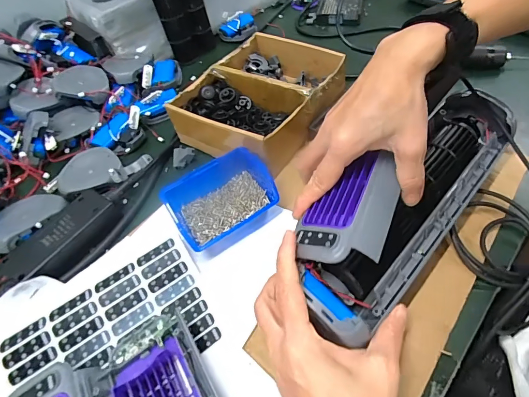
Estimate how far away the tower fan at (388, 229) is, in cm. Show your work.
Endpoints: (491, 96), (322, 336)
Real span ≈ 27.4 cm
Span in pixels = √((491 - 322)² + (336 - 96)²) = 294 px
Focal length ≈ 360 px
Depth = focal length · real span / span in pixels = 360 · 27.4 / 294 = 33.6 cm
